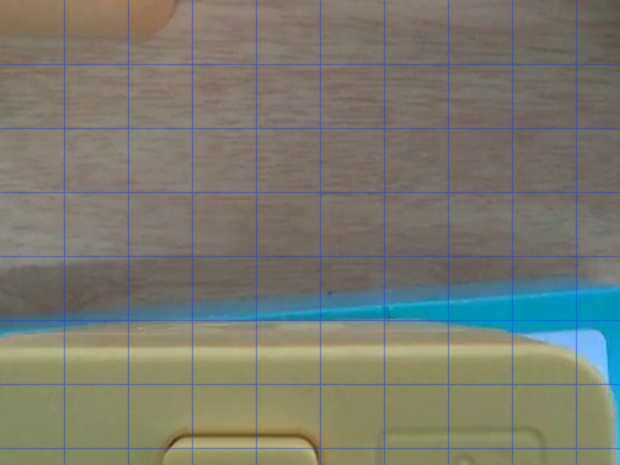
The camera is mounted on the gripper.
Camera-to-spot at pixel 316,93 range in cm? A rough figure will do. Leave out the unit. 16
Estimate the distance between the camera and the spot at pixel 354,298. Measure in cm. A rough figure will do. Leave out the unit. 15
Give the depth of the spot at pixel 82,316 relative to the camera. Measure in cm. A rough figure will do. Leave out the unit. 15
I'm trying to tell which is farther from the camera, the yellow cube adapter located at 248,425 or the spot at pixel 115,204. spot at pixel 115,204
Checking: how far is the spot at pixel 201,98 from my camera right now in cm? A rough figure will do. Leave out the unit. 16
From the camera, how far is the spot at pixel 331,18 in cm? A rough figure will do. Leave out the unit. 16
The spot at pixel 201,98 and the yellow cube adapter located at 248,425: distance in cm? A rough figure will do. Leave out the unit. 12
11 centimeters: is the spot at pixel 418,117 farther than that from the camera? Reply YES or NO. YES
